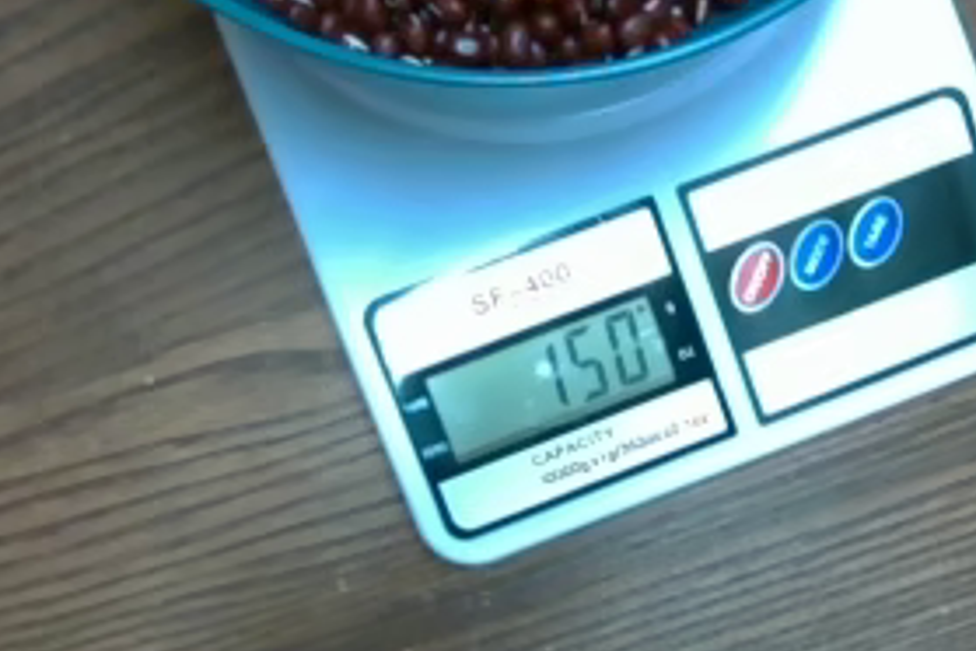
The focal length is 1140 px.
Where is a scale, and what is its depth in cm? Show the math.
Location: (638, 299)
Opposite edges: (330, 305), (970, 58)
Span in pixels = √((970 - 330)² + (305 - 58)²) = 686 px
Actual span ≈ 15.1 cm
Depth = focal length · actual span / span in pixels = 1140 · 15.1 / 686 = 25.1 cm
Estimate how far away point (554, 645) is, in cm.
27.0
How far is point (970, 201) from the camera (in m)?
0.255
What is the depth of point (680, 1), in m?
0.215
